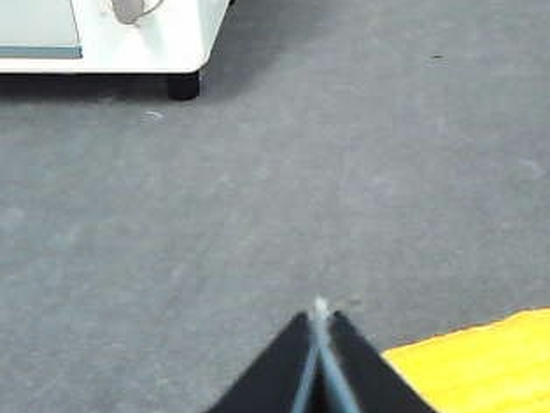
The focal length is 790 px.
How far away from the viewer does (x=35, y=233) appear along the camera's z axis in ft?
1.170

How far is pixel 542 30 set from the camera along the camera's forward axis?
20.18 inches

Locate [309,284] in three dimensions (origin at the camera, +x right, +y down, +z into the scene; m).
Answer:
(0.014, 0.032, 0.321)

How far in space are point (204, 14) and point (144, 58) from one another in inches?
1.53

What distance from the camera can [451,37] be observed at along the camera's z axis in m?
0.508

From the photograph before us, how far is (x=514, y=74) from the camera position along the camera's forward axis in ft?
1.514

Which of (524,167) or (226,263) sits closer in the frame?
(226,263)

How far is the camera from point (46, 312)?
0.316m

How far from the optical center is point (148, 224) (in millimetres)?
358

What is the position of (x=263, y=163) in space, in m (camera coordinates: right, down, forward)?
(-0.006, -0.022, 0.396)

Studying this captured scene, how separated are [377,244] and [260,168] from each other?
81mm

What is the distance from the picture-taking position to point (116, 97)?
45.7 cm

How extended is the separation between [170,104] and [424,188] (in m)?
0.159

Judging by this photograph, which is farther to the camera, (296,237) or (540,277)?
(296,237)

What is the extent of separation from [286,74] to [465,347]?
27.5 cm

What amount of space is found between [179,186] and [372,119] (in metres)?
0.114

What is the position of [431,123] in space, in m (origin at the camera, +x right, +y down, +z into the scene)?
(0.084, -0.045, 0.419)

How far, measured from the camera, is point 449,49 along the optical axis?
493mm

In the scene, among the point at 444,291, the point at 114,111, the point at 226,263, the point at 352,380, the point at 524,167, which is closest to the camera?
the point at 352,380

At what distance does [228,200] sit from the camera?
37.0 centimetres

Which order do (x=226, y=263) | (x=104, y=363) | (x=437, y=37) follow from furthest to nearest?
(x=437, y=37), (x=226, y=263), (x=104, y=363)

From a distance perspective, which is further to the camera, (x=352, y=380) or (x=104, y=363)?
(x=104, y=363)

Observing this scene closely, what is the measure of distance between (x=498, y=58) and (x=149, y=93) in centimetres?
21.4
